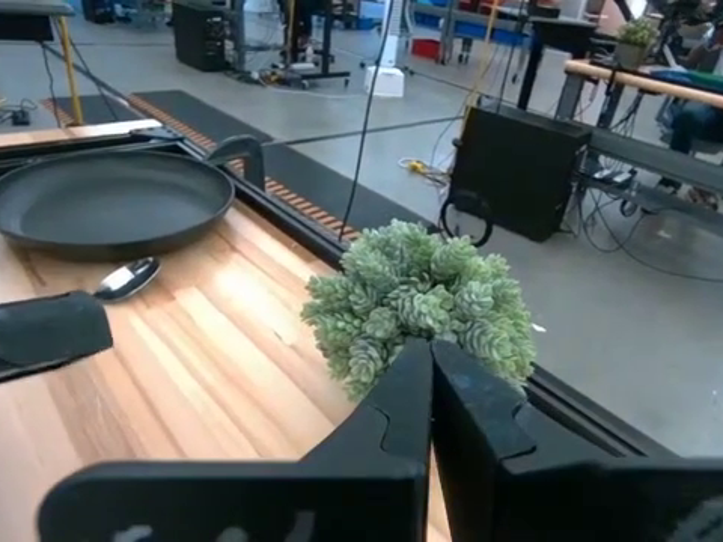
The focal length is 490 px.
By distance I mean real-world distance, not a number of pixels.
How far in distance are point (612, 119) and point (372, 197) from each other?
4.670 ft

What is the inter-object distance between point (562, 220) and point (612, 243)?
289mm

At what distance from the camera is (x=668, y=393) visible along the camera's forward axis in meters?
1.618

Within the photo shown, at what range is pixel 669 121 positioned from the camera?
294.2 centimetres

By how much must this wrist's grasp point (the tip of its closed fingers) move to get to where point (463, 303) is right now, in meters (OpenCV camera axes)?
(0.044, 0.000, 0.175)

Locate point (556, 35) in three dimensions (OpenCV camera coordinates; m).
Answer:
(1.138, -1.373, 2.772)

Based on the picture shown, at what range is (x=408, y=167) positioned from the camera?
3.200m

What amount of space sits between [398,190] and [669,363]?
1.673 m

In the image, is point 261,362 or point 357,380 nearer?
point 357,380

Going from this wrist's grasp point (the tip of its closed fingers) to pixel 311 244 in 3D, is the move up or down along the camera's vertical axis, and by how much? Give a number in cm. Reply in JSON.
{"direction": "up", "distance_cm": 4.9}

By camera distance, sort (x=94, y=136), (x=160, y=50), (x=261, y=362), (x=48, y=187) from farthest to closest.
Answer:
1. (x=160, y=50)
2. (x=94, y=136)
3. (x=48, y=187)
4. (x=261, y=362)

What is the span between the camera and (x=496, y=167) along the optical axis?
2443 mm

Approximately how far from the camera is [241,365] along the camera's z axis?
15.61 inches

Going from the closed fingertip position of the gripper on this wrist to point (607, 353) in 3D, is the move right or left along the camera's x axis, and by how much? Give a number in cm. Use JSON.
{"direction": "right", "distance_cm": 91.0}

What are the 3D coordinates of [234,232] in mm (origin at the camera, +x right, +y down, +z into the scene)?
(-148, -45, 576)

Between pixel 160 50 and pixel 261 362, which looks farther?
pixel 160 50

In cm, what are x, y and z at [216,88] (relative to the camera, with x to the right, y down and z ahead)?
(-125.0, -158.1, 427.1)

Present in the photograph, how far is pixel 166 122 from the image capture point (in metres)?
3.377

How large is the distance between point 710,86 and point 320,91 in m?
3.307

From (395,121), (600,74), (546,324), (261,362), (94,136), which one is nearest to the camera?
(261,362)

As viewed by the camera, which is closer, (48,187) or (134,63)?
(48,187)

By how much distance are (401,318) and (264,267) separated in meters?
0.268

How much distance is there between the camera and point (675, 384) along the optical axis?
166.6 cm

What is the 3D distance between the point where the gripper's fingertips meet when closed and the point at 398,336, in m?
0.185

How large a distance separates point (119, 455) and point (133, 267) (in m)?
0.203

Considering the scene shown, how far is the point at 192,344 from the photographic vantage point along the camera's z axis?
1.354ft

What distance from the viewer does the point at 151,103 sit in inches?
144.84
